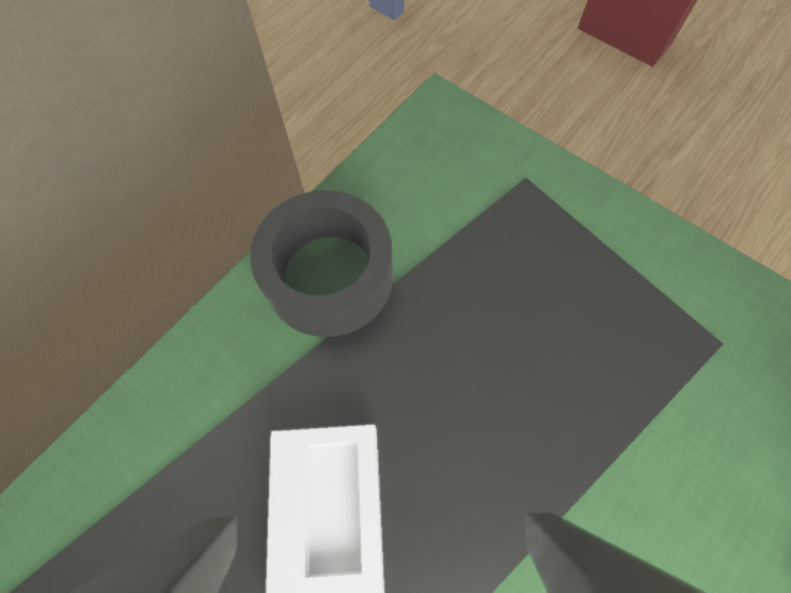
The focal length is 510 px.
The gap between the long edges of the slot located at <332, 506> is 3.6 centimeters.
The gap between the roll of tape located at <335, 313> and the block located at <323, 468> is 7.6 centimeters.
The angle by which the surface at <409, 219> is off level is 0°.
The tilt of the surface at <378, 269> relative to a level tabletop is 1°.
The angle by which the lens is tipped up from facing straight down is 23°.
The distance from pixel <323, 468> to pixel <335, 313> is 11.1 centimeters.
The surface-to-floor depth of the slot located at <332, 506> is 1.7 centimeters.
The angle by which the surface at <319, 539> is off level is 0°.
